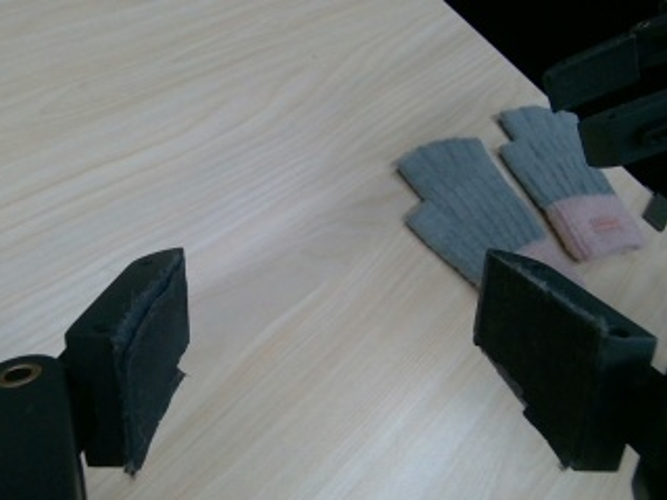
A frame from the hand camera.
Q1. Is point column 259, row 148 in front of point column 176, row 257, as seen from the camera?
A1. no

Q2. In terms of distance to the camera, which is greater: point column 624, row 117 or point column 455, row 405?
A2. point column 455, row 405

Q3. Which of point column 445, row 382 and point column 492, row 240 is at the greater distance from the camera?
A3. point column 492, row 240

Q4. So how far away from us is point column 503, row 326 in this picture? (Unit: cm)
A4. about 9.6 centimetres

